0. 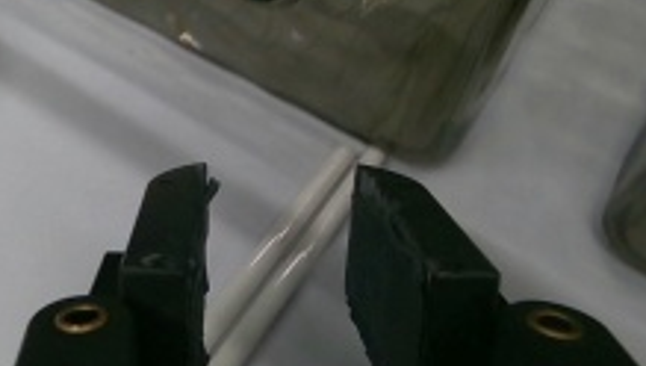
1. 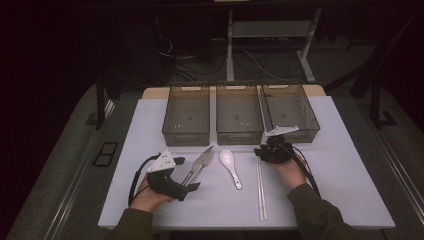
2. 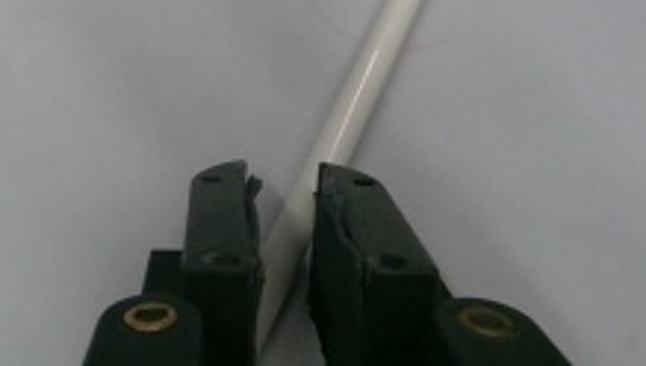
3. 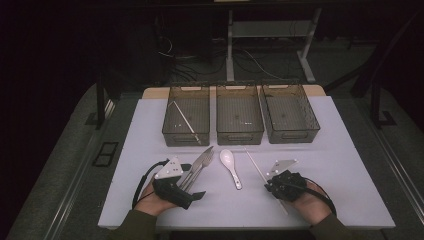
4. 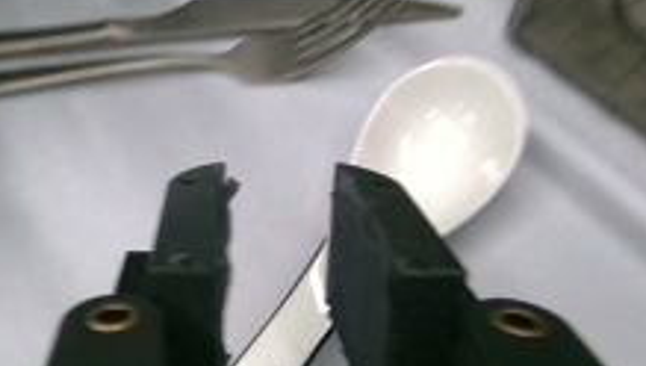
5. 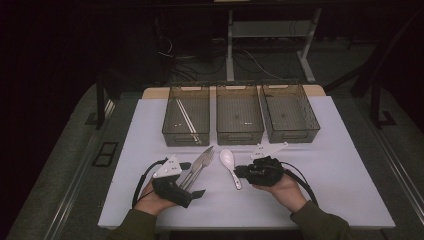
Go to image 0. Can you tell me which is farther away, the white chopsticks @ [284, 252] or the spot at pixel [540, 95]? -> the spot at pixel [540, 95]
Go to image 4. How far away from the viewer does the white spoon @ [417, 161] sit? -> 193 millimeters
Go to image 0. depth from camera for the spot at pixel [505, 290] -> 128 millimeters
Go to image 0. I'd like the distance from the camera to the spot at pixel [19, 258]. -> 123 millimeters
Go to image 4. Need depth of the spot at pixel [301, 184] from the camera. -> 198 millimeters
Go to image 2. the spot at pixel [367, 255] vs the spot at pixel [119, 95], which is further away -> the spot at pixel [119, 95]
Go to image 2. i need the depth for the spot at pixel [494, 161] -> 126 millimeters
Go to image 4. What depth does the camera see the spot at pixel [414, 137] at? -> 196 millimeters
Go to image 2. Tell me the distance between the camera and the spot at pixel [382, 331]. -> 71 millimeters
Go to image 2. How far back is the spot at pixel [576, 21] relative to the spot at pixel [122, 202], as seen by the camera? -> 31 millimeters
